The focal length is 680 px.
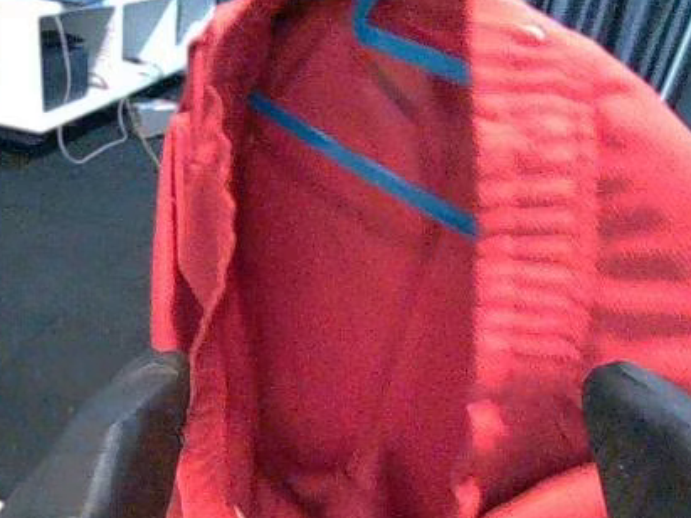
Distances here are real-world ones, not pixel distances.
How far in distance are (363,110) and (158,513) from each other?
0.229m

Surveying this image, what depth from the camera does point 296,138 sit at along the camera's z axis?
1.009 feet

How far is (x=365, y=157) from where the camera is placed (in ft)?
0.950

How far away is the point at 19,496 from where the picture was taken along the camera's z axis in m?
0.071

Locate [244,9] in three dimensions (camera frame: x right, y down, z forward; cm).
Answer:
(-4.2, -10.2, 28.6)

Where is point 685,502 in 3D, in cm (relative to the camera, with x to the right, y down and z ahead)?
(3.8, 2.7, 7.6)

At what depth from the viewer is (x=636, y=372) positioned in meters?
0.097

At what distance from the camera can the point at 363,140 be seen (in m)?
0.289

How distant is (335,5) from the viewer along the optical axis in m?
0.285

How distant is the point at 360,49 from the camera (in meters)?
0.283

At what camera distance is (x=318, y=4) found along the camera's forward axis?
28.9cm

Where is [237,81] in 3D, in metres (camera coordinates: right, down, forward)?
(-0.048, -0.078, 0.306)

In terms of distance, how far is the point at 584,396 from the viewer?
0.104 m

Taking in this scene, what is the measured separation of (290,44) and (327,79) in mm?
24

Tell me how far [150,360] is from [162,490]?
2.0 centimetres
